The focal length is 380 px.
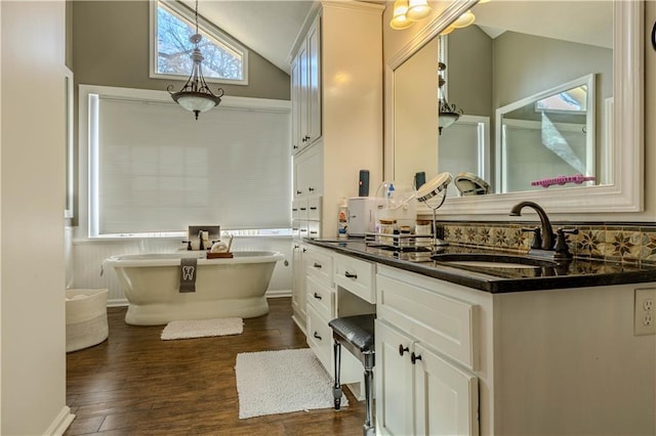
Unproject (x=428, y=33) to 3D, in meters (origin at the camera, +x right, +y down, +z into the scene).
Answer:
(0.62, -1.14, 2.34)

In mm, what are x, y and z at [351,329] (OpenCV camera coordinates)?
(107, 515, 1760)

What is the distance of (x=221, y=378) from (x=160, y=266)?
1.56 meters

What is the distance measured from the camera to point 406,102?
8.81 feet

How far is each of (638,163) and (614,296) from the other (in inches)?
18.3

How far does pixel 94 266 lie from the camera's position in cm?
433

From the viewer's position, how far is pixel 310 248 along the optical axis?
8.85ft

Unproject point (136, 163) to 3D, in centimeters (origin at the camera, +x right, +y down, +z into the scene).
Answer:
(-226, -65, 448)

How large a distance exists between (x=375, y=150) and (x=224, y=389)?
1970 millimetres

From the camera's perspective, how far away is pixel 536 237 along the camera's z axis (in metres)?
1.44

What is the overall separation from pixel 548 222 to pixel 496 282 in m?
0.68

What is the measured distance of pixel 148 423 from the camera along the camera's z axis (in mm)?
1887

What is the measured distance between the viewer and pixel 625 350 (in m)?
0.99

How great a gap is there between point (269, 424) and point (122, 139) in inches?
151

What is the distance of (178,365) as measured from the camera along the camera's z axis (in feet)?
8.55

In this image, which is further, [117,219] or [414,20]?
[117,219]

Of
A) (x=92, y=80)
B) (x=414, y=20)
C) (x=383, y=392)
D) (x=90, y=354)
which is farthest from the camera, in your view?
(x=92, y=80)

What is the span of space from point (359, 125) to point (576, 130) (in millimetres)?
1721

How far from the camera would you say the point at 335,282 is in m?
2.08

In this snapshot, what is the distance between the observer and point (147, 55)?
4.60 m

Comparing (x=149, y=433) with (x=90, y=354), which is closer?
(x=149, y=433)

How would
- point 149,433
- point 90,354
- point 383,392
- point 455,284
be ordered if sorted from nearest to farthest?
1. point 455,284
2. point 383,392
3. point 149,433
4. point 90,354

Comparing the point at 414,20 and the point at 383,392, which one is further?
the point at 414,20
